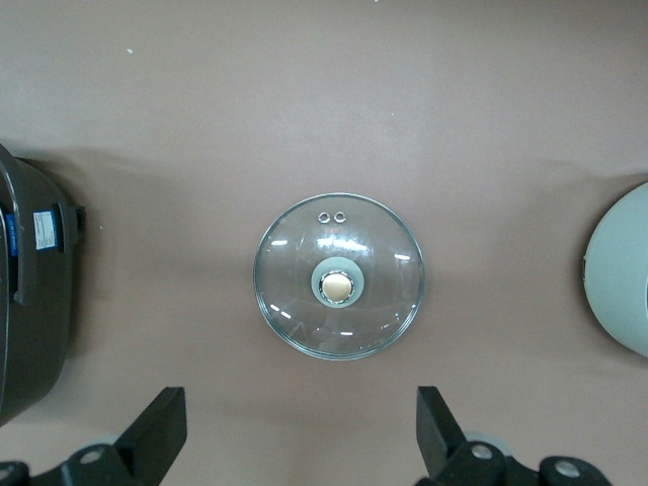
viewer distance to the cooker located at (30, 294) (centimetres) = 40.9
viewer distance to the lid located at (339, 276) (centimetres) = 50.4
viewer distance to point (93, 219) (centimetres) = 51.9
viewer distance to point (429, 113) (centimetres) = 49.6
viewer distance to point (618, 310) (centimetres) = 47.6
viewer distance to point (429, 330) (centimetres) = 53.9
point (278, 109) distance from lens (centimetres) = 49.8
